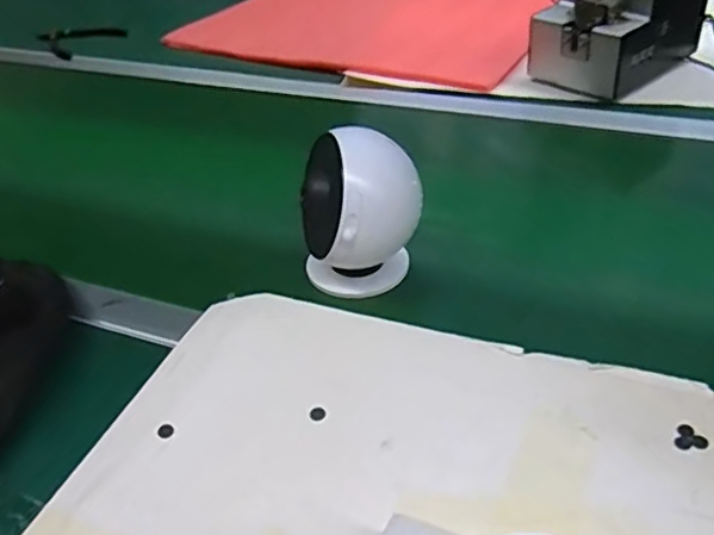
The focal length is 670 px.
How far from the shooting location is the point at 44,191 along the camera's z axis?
0.88 m

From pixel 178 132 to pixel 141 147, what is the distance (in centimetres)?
5.2

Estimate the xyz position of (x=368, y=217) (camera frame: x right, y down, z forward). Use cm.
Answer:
(0.9, -3.7, 49.5)

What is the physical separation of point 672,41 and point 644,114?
0.482ft

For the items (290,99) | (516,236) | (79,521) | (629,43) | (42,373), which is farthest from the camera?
(516,236)

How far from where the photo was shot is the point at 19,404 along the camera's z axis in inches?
17.68

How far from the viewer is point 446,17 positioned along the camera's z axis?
3.418 ft

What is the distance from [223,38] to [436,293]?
633mm

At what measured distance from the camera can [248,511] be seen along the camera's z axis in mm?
394

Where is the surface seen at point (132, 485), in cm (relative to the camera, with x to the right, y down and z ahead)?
(-14.0, 13.7, 41.5)

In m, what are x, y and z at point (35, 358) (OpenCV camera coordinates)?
(-0.231, 0.065, 0.480)

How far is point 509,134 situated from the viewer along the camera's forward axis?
1.21 metres

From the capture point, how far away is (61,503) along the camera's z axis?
1.334ft

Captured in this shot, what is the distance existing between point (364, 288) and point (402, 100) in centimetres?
37.8

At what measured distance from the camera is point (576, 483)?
38.2 centimetres

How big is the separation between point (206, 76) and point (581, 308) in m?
0.80

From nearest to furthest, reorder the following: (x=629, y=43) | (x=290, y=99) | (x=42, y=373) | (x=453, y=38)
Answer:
(x=42, y=373)
(x=629, y=43)
(x=290, y=99)
(x=453, y=38)

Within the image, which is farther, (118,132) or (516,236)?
(516,236)

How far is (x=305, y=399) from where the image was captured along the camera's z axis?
1.480 ft

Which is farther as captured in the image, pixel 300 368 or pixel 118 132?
pixel 118 132

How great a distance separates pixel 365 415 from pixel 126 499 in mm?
156

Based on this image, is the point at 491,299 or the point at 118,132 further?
the point at 491,299

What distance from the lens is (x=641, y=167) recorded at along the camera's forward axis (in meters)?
1.17
